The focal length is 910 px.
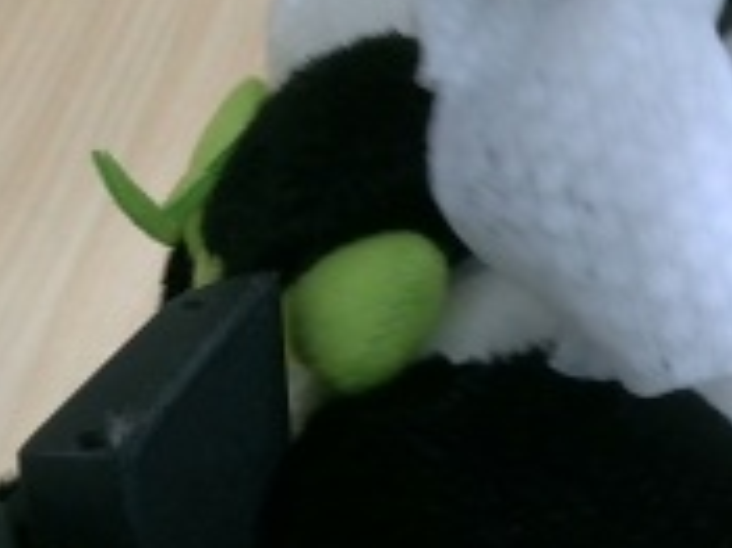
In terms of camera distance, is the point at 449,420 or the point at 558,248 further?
the point at 449,420

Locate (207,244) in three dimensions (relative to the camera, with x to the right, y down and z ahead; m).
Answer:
(-0.017, -0.003, 0.106)

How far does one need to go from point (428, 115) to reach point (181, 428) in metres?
0.047

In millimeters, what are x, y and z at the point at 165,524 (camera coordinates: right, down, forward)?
(-15, 19, 72)

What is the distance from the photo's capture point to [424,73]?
105 mm

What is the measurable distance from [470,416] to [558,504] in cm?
1.4

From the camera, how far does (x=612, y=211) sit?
80 millimetres

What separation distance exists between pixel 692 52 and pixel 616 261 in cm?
2.1

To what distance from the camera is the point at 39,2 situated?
0.291 metres

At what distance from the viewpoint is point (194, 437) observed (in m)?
0.076

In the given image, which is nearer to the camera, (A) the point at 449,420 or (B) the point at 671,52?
(B) the point at 671,52

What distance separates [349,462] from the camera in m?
0.091

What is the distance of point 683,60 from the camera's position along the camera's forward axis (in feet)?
0.264

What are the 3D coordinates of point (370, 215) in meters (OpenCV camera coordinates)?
(0.001, -0.007, 0.104)

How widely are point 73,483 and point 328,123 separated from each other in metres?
0.055

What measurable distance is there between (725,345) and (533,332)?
0.028m

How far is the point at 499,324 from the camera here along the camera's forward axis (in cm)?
10.3

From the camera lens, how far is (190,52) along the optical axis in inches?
10.89

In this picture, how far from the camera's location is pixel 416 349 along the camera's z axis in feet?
0.345

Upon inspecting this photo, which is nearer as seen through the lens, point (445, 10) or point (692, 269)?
point (692, 269)

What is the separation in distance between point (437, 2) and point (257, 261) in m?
0.038
